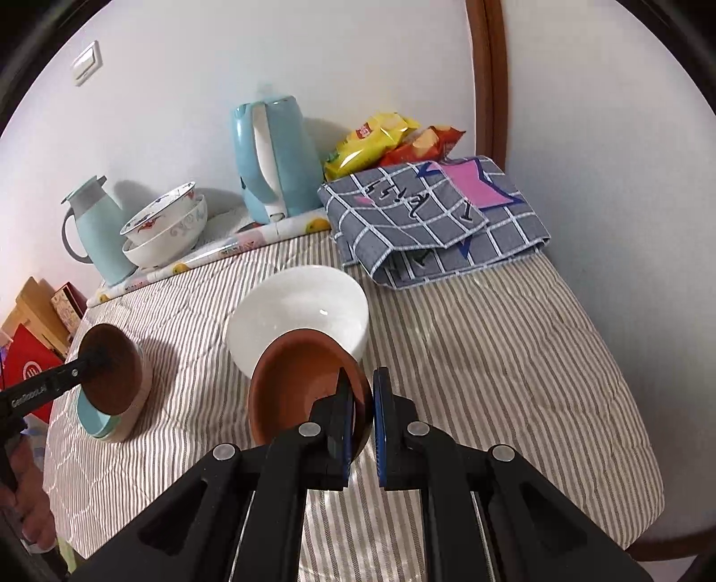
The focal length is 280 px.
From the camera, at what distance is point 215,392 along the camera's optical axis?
247 millimetres

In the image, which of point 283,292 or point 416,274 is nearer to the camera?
point 283,292

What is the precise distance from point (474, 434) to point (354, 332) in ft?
0.429

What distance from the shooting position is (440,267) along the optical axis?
0.308 metres

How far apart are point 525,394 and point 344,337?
0.171 metres

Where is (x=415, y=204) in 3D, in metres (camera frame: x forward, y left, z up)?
(0.332, -0.066, 0.129)

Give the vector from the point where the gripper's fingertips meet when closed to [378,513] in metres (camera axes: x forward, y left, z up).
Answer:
(0.032, -0.010, -0.118)

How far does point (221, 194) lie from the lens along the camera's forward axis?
1.639 ft

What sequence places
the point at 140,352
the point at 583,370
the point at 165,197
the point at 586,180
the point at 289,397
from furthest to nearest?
the point at 165,197, the point at 586,180, the point at 140,352, the point at 583,370, the point at 289,397

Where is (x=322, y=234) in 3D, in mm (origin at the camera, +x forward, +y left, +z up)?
(392, 60, 104)

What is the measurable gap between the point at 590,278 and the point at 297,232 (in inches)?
18.57

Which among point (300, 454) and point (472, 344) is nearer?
point (300, 454)

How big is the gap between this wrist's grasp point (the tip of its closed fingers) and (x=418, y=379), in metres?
0.116

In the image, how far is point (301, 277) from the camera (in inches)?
10.10

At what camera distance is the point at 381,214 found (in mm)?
316

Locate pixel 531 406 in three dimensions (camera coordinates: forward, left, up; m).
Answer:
(0.197, -0.147, -0.088)

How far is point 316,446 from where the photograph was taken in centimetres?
7.2

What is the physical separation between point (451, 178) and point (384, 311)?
206 millimetres

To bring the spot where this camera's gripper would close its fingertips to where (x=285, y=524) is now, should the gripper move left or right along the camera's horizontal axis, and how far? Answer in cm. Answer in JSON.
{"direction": "left", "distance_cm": 1.7}

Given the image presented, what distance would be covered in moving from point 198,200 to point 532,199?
0.651 m

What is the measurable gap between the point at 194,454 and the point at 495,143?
28.28 inches

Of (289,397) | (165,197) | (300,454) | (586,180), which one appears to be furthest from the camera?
(165,197)

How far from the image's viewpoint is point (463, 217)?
31.7 cm

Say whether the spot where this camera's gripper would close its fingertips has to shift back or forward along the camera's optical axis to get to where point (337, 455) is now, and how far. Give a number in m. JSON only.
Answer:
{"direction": "back", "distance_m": 0.059}

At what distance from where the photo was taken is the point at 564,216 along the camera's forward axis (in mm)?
362

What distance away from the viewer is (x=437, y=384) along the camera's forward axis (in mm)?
226

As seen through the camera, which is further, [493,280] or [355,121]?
[355,121]
